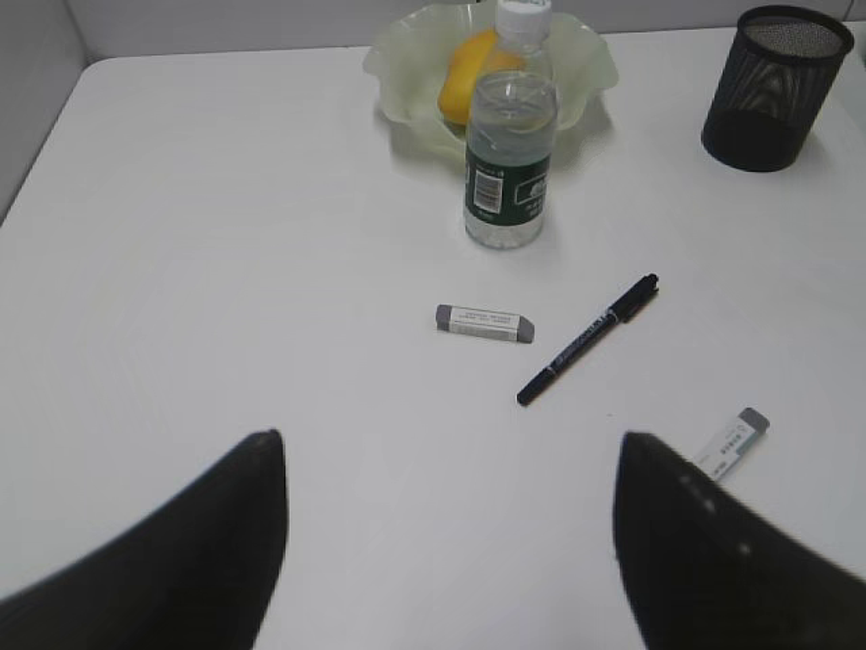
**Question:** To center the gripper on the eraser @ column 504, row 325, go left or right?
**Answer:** I'd say right.

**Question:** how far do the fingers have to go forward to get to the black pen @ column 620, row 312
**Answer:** 31.1 cm from the fingertips.

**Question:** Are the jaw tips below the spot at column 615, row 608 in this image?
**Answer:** No.

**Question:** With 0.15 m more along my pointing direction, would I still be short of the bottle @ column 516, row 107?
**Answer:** yes

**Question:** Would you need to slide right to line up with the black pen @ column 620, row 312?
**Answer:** yes

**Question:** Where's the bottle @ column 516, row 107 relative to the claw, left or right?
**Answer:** Right.

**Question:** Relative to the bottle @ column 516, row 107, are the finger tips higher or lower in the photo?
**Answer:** The finger tips are lower in the photo.

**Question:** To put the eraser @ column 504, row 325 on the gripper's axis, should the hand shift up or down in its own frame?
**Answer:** It's down.

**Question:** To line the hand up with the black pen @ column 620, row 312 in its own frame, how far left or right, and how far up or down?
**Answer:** Move 11.9 cm right and 8.9 cm down.

